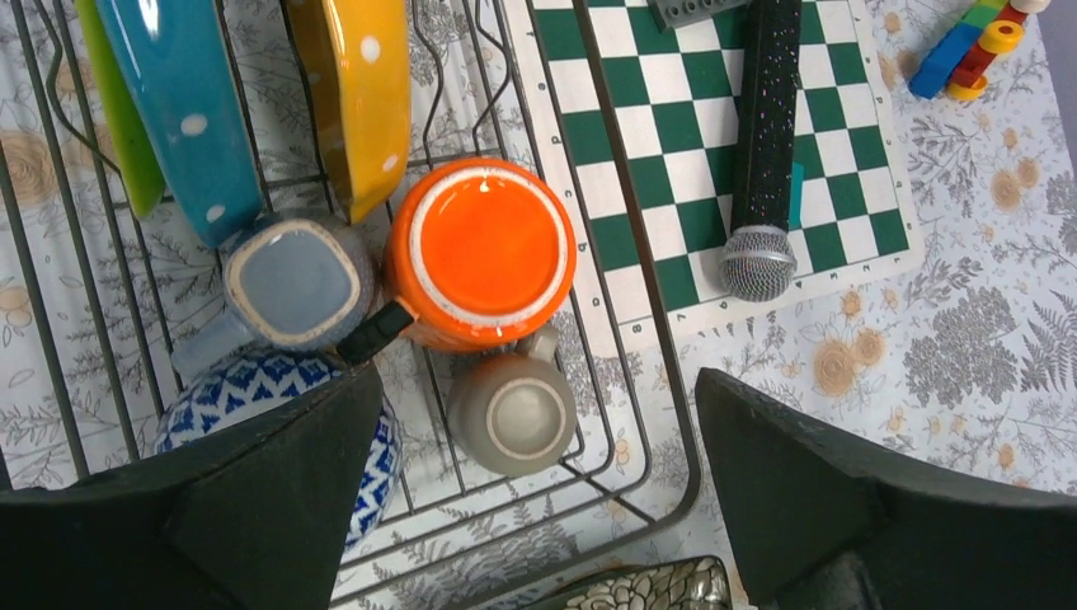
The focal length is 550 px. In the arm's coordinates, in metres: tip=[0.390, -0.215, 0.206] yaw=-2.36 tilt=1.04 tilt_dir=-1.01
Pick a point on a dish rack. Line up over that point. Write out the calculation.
Dish rack: at (484, 536)
Spot straight below the gripper: (433, 379)
Gap right in the picture ≈ 0.036 m
Gap up in the picture ≈ -0.096 m
Picture right, in the arm's axes = (cos(yaw), sin(yaw)) = (cos(-2.36), sin(-2.36)) = (-0.710, -0.704)
Picture up, in the arm's axes = (-sin(yaw), cos(yaw)) = (0.704, -0.710)
Move = gap right × picture right + gap up × picture up = 0.036 × (-0.710, -0.704) + (-0.096) × (0.704, -0.710) = (-0.093, 0.043) m
New position = tip + move = (0.390, -0.215) + (-0.093, 0.043) = (0.297, -0.172) m
Distance to move = √((-0.093)² + 0.043²) = 0.102 m
Lined up already (within 0.02 m)? 0.102 ≥ 0.02, so no
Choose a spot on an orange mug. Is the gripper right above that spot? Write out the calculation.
Orange mug: at (480, 248)
Spot straight below the gripper: (433, 379)
Gap right in the picture ≈ 0.005 m
Gap up in the picture ≈ 0.056 m
Picture right, in the arm's axes = (cos(yaw), sin(yaw)) = (cos(-2.36), sin(-2.36)) = (-0.710, -0.704)
Picture up, in the arm's axes = (-sin(yaw), cos(yaw)) = (0.704, -0.710)
Move = gap right × picture right + gap up × picture up = 0.005 × (-0.710, -0.704) + 0.056 × (0.704, -0.710) = (0.036, -0.043) m
New position = tip + move = (0.390, -0.215) + (0.036, -0.043) = (0.426, -0.258) m
Distance to move = √(0.036² + (-0.043)²) = 0.056 m
Lined up (within 0.02 m)? 0.056 ≥ 0.02, so no
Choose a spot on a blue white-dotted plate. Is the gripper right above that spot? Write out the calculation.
Blue white-dotted plate: at (163, 34)
Spot straight below the gripper: (433, 379)
Gap right in the picture ≈ -0.098 m
Gap up in the picture ≈ 0.089 m
Picture right, in the arm's axes = (cos(yaw), sin(yaw)) = (cos(-2.36), sin(-2.36)) = (-0.710, -0.704)
Picture up, in the arm's axes = (-sin(yaw), cos(yaw)) = (0.704, -0.710)
Move = gap right × picture right + gap up × picture up = -0.098 × (-0.710, -0.704) + 0.089 × (0.704, -0.710) = (0.132, 0.006) m
New position = tip + move = (0.390, -0.215) + (0.132, 0.006) = (0.522, -0.209) m
Distance to move = √(0.132² + 0.006²) = 0.132 m
Lined up (within 0.02 m)? 0.132 ≥ 0.02, so no
